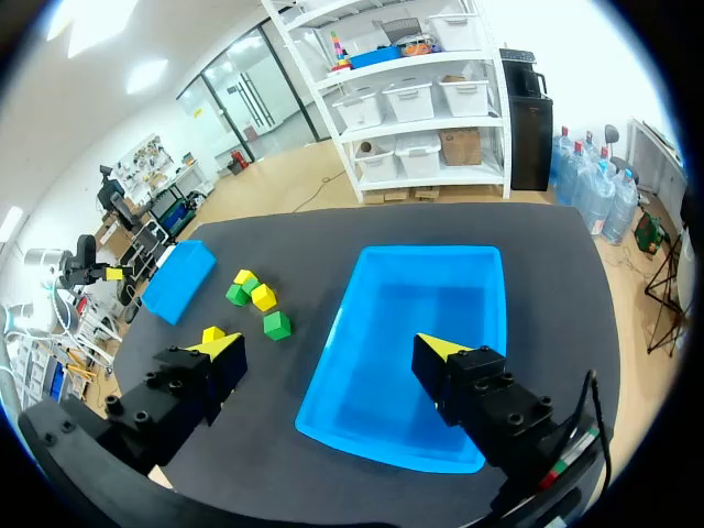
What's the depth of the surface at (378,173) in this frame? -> It's about 1518 mm away.
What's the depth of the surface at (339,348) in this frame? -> It's about 236 mm away.
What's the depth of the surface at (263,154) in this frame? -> It's about 3980 mm away.
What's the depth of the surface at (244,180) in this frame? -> It's about 3546 mm away.
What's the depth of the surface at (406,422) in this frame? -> It's about 195 mm away.
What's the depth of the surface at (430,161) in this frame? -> It's about 1299 mm away.
